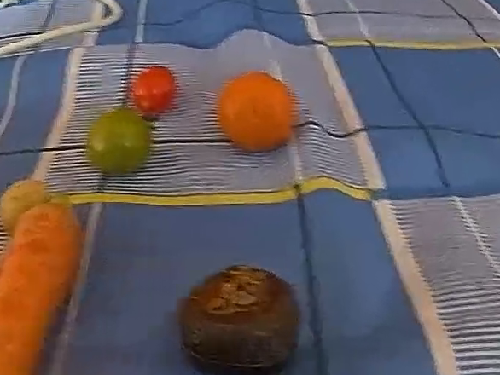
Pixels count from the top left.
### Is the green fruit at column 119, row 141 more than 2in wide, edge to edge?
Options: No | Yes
No

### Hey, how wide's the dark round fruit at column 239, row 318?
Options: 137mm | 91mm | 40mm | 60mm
40mm

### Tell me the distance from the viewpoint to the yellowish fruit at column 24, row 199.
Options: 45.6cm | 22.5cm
22.5cm

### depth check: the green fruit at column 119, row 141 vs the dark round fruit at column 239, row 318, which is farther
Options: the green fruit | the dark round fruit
the green fruit

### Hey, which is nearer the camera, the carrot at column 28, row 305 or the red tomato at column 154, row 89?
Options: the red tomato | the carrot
the carrot

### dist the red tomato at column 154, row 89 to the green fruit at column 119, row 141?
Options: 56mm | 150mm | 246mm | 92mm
56mm

